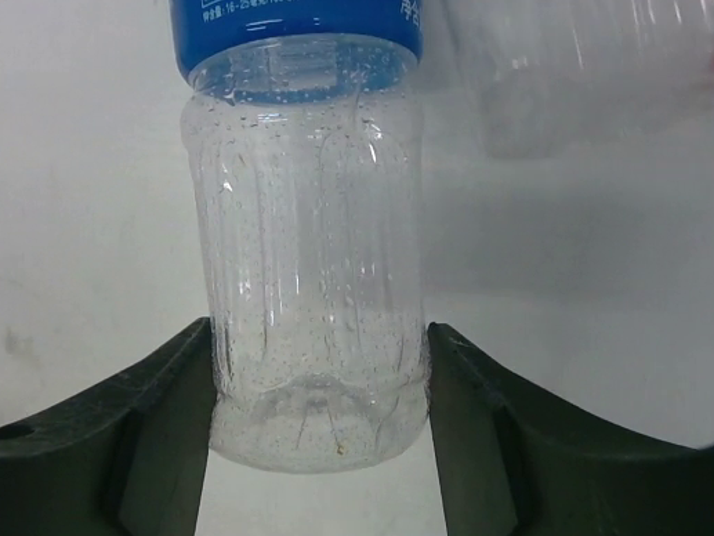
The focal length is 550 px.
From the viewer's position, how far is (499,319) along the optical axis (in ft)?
0.660

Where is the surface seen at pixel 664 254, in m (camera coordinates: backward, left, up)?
(-0.186, -0.103, 0.004)

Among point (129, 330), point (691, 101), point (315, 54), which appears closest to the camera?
point (315, 54)

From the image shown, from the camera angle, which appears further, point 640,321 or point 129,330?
point 129,330

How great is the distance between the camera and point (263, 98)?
0.126 metres

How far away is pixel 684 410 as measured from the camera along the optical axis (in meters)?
0.197

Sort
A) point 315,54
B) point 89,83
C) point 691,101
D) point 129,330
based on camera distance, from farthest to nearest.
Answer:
point 129,330, point 89,83, point 691,101, point 315,54

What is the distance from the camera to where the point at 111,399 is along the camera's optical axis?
0.089 m

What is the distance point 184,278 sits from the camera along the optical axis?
0.721 ft

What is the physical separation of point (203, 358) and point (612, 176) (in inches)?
5.64

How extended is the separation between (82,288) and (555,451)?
0.218 meters

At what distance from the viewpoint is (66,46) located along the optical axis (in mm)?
205

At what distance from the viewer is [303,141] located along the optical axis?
12.8 centimetres

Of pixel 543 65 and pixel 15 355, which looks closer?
pixel 543 65

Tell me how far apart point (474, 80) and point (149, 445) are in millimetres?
151

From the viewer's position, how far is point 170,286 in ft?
0.728

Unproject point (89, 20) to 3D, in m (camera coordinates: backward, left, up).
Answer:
(-0.202, 0.103, 0.095)

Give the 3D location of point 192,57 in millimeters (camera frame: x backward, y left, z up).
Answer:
(-124, 38, 49)

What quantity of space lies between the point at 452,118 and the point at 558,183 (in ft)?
0.138

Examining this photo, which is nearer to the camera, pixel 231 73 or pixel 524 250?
pixel 231 73

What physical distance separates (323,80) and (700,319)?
15.3cm

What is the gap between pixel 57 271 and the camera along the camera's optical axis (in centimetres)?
23.0
